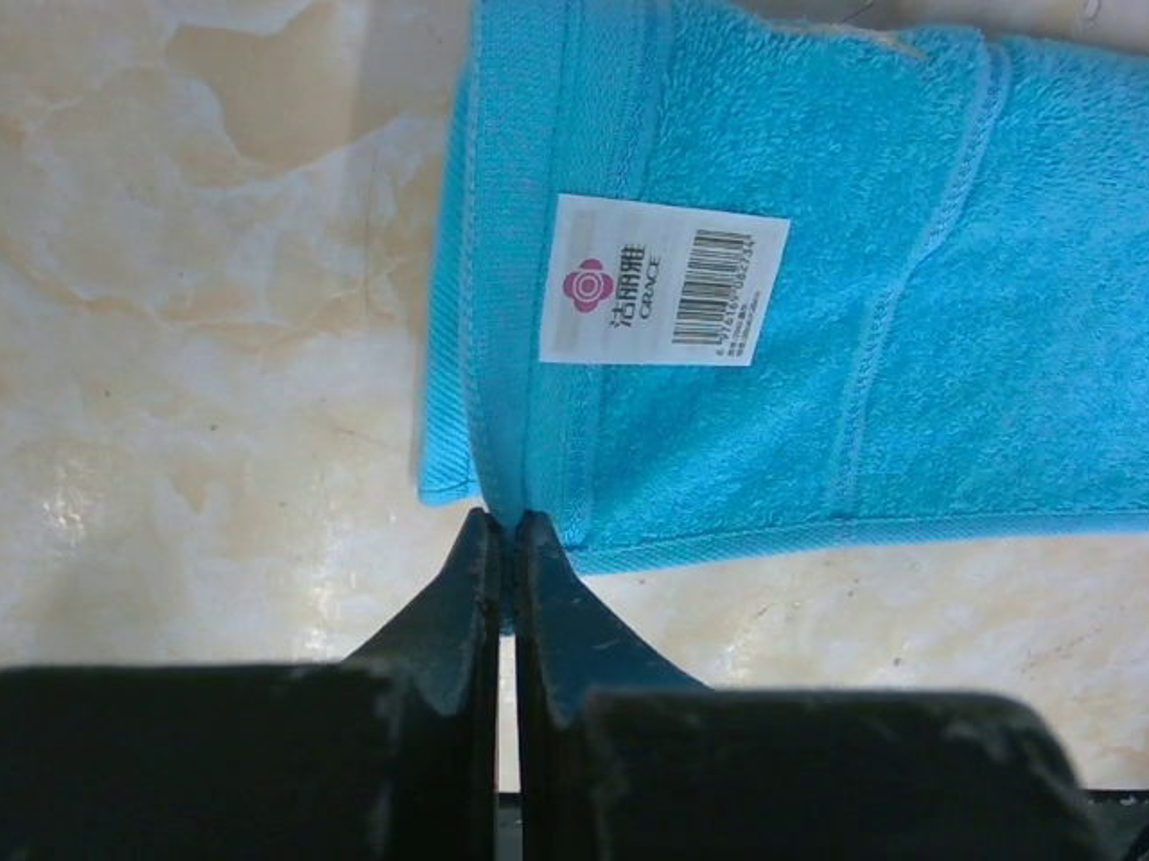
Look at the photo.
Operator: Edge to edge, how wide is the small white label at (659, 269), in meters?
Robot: About 0.034 meters, judging by the image.
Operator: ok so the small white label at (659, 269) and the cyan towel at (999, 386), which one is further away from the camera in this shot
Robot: The cyan towel is the farther one.
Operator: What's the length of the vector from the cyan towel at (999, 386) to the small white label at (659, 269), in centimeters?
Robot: 11.1 centimeters or so.
